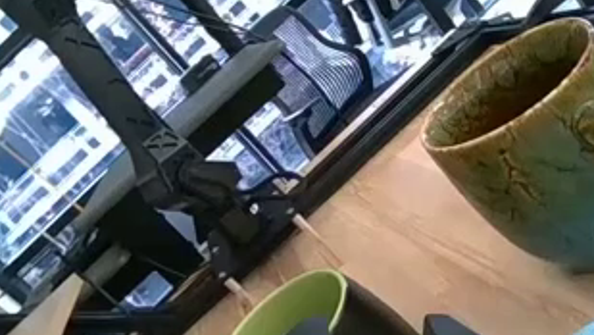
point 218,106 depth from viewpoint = 105 centimeters
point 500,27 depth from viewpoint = 74 centimeters
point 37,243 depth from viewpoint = 350 centimeters
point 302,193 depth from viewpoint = 75 centimeters
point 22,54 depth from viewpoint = 338 centimeters
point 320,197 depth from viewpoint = 75 centimeters
